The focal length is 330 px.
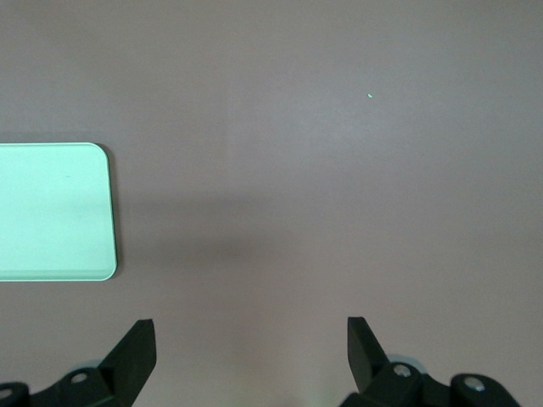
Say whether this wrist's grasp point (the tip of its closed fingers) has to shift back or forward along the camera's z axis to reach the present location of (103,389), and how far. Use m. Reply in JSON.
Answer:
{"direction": "back", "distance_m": 0.064}

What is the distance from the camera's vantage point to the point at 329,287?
63.9cm

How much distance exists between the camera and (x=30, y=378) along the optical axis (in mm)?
689

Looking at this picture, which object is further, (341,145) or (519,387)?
(519,387)

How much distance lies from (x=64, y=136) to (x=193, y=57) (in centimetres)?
28.1

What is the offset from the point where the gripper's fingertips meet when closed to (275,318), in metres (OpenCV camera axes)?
(0.014, 0.166, 0.489)

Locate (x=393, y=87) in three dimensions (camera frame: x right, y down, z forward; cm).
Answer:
(21.0, -20.6, 57.5)

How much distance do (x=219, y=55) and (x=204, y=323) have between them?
0.510m

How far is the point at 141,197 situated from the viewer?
619 mm

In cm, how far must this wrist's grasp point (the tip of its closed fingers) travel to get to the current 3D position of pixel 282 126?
47.2

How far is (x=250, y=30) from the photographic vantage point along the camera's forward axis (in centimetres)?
56.5

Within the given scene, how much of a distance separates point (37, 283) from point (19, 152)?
26.1 centimetres

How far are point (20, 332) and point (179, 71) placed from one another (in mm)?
621

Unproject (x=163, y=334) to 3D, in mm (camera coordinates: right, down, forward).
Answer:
(-225, 264, 664)

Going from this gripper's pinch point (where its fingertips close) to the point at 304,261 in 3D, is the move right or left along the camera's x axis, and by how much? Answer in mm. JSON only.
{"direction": "right", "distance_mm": 69}

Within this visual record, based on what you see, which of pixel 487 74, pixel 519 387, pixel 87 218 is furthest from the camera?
pixel 519 387

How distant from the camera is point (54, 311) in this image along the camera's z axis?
662mm

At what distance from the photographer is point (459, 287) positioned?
0.633m

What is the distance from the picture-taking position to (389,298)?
2.099ft

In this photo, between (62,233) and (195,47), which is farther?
(62,233)

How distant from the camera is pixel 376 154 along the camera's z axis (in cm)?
59.5

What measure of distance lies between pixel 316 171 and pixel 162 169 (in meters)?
0.284

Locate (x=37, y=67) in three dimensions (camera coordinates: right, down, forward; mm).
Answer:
(-423, -247, 584)

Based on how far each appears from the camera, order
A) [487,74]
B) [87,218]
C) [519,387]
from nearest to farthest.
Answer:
[487,74], [87,218], [519,387]

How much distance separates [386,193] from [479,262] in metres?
0.228

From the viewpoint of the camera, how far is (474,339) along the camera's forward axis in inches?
25.58
